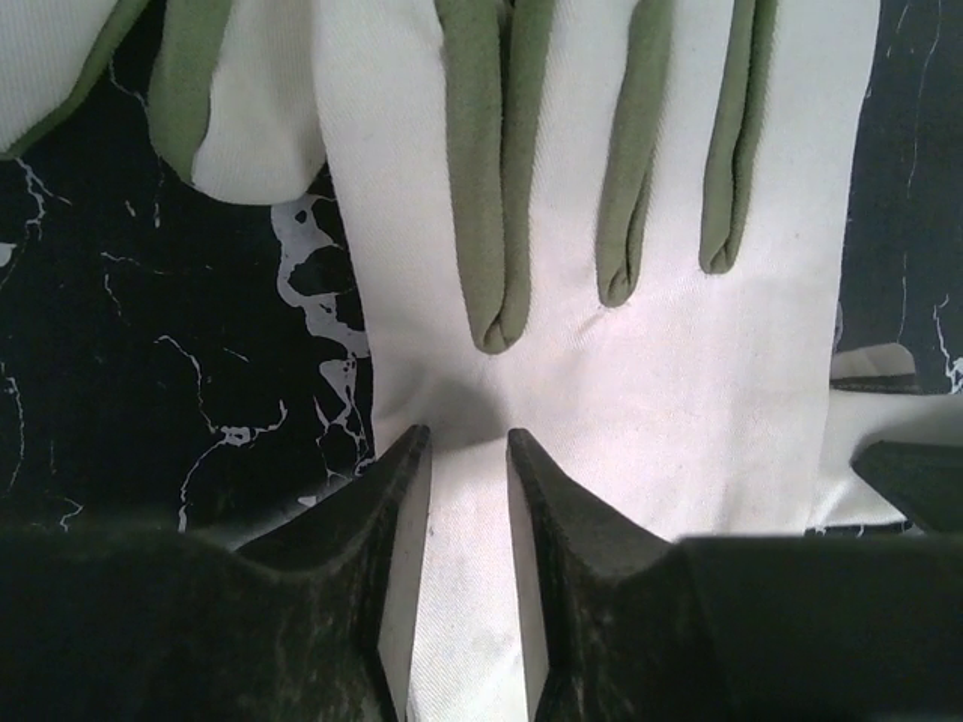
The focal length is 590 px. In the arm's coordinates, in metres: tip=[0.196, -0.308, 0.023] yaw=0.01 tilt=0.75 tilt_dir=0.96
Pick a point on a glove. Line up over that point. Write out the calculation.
Glove: at (232, 116)
Going straight down, the gripper lands at: (465, 438)
Offset right in the picture ≈ -0.048 m
Offset up in the picture ≈ 0.074 m
Picture right, in the arm's axes = (cos(yaw), sin(yaw)) = (cos(0.01), sin(0.01)) = (1.000, 0.010)
Picture up, in the arm's axes = (-sin(yaw), cos(yaw)) = (-0.010, 1.000)
Move = offset right × picture right + offset up × picture up = -0.048 × (1.000, 0.010) + 0.074 × (-0.010, 1.000) = (-0.049, 0.074) m
Goal = tip + move = (0.196, -0.308) + (-0.049, 0.074) = (0.147, -0.234) m
Length of the move = √((-0.049)² + 0.074²) = 0.089 m
Lined up already (within 0.02 m)? 0.089 ≥ 0.02, so no
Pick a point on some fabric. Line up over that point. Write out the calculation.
Fabric: at (680, 399)
Going straight down, the gripper lands at: (465, 438)
Offset right in the picture ≈ 0.067 m
Offset up in the picture ≈ 0.002 m
Picture right, in the arm's axes = (cos(yaw), sin(yaw)) = (cos(0.01), sin(0.01)) = (1.000, 0.010)
Picture up, in the arm's axes = (-sin(yaw), cos(yaw)) = (-0.010, 1.000)
Move = offset right × picture right + offset up × picture up = 0.067 × (1.000, 0.010) + 0.002 × (-0.010, 1.000) = (0.067, 0.003) m
Goal = tip + move = (0.196, -0.308) + (0.067, 0.003) = (0.263, -0.305) m
Length of the move = √(0.067² + 0.003²) = 0.067 m
Lined up already (within 0.02 m)? 0.067 ≥ 0.02, so no
